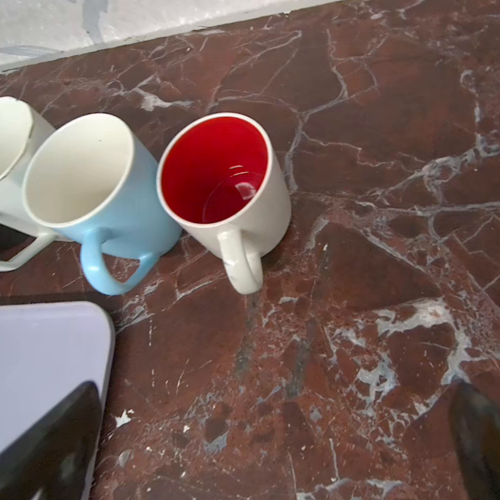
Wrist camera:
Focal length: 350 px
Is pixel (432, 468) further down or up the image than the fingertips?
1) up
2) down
2

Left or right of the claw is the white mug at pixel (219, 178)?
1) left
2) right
1

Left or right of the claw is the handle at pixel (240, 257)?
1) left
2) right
1

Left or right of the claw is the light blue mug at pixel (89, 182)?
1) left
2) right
1

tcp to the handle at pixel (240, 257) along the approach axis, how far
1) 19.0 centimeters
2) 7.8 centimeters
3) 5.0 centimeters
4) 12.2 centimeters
4

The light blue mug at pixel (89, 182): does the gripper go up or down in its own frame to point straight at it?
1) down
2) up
1

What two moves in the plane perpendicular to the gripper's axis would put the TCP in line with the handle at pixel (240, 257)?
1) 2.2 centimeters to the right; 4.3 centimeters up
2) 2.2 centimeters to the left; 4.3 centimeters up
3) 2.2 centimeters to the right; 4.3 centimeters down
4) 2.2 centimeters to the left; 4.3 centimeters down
4

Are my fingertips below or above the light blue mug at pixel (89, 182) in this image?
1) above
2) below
2

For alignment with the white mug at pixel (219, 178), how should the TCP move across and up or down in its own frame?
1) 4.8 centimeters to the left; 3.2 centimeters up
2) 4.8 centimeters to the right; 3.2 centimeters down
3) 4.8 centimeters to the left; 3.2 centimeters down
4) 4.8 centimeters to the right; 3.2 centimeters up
3

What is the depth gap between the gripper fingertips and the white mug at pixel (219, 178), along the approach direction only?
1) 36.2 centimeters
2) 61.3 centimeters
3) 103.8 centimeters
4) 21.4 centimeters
4

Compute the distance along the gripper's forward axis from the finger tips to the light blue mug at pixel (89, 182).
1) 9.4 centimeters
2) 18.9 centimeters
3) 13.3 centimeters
2

